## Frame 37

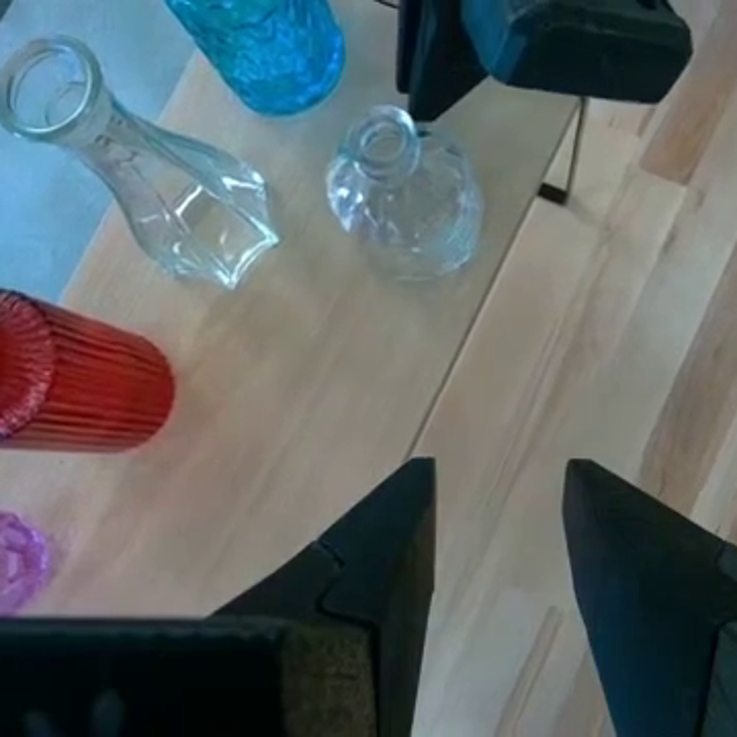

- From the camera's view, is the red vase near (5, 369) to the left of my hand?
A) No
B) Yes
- B)
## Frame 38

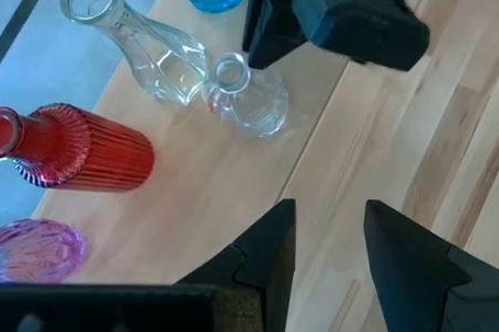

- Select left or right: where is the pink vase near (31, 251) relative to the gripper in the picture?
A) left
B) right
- A)
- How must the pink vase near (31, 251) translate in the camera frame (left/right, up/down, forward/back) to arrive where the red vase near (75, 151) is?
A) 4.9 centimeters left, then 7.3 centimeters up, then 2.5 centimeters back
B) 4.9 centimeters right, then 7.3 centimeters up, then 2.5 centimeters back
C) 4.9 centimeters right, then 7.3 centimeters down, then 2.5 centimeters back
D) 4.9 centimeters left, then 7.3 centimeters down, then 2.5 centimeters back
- B)
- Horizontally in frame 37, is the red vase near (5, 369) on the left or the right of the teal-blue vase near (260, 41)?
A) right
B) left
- B)
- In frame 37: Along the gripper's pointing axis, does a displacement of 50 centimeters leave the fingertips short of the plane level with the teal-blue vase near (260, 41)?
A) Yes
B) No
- B)
